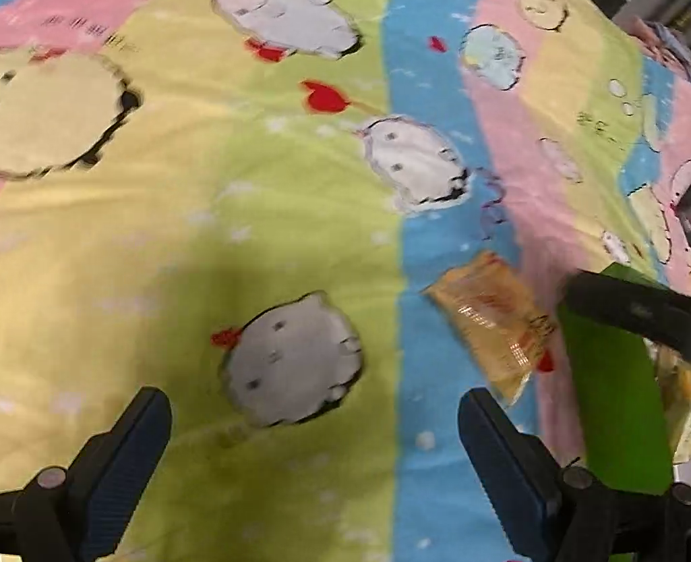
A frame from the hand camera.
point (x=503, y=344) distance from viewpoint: 9.3in
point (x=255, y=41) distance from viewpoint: 12.4in
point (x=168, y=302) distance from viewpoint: 7.3in
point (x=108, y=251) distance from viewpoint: 7.1in
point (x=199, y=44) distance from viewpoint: 11.2in
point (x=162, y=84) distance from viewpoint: 9.7in
